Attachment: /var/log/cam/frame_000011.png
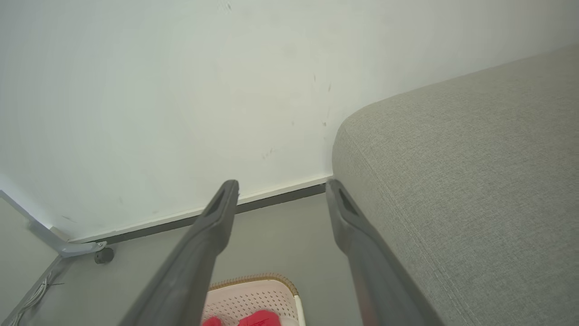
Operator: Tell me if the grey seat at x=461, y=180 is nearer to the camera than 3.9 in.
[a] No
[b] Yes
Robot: a
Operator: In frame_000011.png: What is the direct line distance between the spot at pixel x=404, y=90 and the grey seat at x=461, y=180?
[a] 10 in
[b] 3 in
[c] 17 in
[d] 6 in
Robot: c
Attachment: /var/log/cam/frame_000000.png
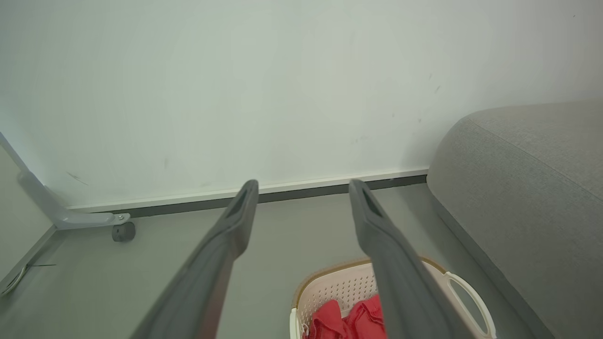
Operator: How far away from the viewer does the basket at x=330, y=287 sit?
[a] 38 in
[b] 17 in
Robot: b
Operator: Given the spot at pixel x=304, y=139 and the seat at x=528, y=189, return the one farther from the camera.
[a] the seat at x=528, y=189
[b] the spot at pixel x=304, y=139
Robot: b
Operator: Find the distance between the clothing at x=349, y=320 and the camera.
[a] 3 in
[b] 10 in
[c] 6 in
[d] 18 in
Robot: d
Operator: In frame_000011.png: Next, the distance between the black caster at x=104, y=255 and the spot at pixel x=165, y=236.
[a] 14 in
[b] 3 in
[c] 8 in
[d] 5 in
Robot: c
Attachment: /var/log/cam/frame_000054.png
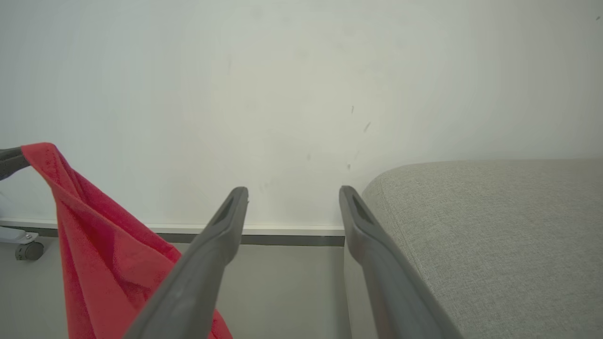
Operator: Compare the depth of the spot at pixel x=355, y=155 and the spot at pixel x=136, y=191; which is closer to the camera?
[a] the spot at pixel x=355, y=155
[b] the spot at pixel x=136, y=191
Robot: a
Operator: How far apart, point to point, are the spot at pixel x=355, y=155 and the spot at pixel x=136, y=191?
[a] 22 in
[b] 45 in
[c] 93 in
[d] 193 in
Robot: a
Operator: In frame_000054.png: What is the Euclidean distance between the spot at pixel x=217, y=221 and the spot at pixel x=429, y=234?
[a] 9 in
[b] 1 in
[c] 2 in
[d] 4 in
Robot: a
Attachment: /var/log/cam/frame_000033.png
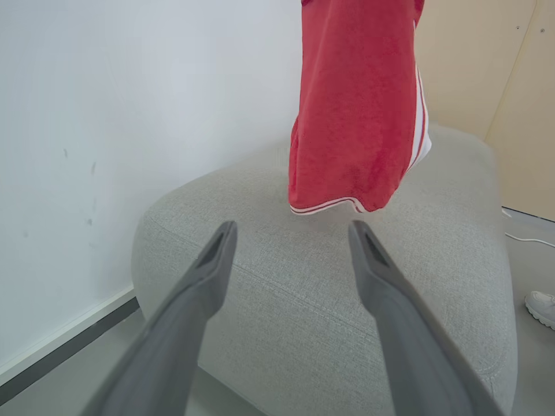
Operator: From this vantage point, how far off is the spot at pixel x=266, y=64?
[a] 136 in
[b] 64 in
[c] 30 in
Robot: c
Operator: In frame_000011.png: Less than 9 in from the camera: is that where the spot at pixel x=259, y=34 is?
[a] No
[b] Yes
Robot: a
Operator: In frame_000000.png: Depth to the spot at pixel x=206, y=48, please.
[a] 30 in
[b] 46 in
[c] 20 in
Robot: c
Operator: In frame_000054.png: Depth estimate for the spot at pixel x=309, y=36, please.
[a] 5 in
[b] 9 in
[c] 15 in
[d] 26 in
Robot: c
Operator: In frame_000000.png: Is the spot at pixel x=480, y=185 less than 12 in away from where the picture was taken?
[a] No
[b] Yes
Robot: a
